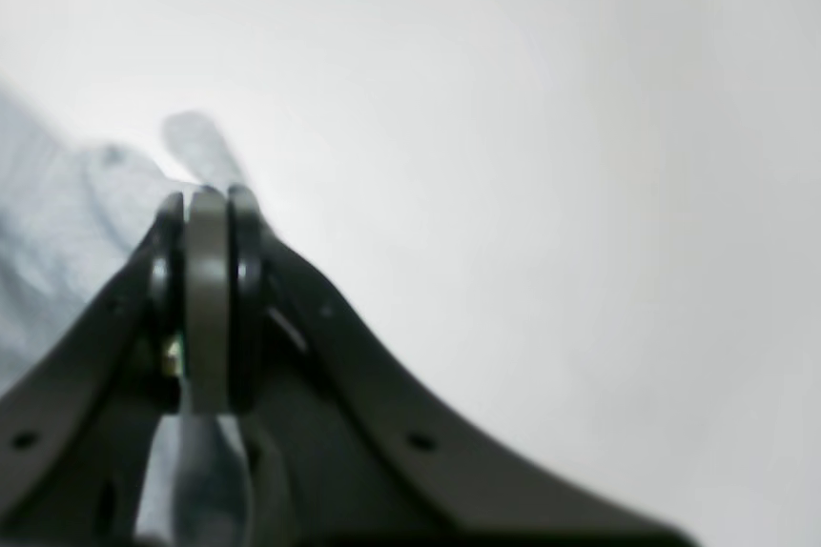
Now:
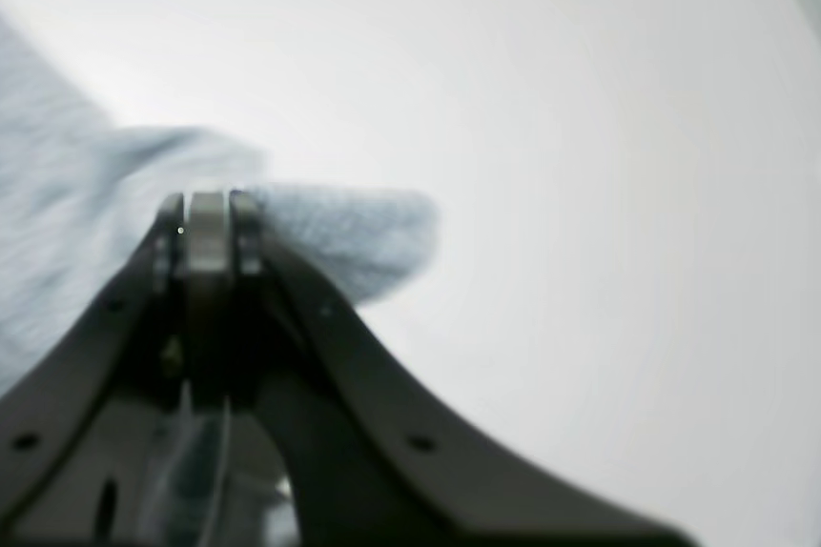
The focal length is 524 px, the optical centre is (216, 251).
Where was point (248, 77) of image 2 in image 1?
[252, 83]
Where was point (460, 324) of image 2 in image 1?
[505, 280]
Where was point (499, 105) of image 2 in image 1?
[509, 62]
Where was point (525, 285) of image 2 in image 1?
[576, 233]
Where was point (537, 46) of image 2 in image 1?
[542, 0]
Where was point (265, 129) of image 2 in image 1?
[273, 124]
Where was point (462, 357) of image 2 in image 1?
[514, 315]
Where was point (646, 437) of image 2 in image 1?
[783, 394]
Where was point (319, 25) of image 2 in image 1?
[312, 27]
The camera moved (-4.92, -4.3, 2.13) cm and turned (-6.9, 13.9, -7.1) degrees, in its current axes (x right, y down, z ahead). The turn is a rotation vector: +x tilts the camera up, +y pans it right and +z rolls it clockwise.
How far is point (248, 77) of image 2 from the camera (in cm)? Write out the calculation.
In image 1: (252, 83)
Lens distortion: small
With the camera's turn undone = (252, 83) rotated by (6.9, -13.9, 7.1) degrees = (149, 6)
Parallax in x = 149 - 248 = -99 px
Pixels from centre = 149 - 216 = -67 px
Depth = (focal length * move right - pixels from centre * move ahead) / parallax = (524 * (-4.92) - (-67) * 2.13) / (-99) = (-2578.08 - (-142.71)) / (-99) = -2435.37 / (-99) = 24.6 cm
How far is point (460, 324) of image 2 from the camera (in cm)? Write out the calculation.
In image 1: (505, 280)
Lens distortion: small
With the camera's turn undone = (505, 280) rotated by (6.9, -13.9, 7.1) degrees = (354, 242)
Parallax in x = 354 - 460 = -106 px
Pixels from centre = 354 - 216 = 138 px
Depth = (focal length * move right - pixels from centre * move ahead) / parallax = (524 * (-4.92) - 138 * 2.13) / (-106) = (-2578.08 - 293.94) / (-106) = -2872.02 / (-106) = 27.1 cm
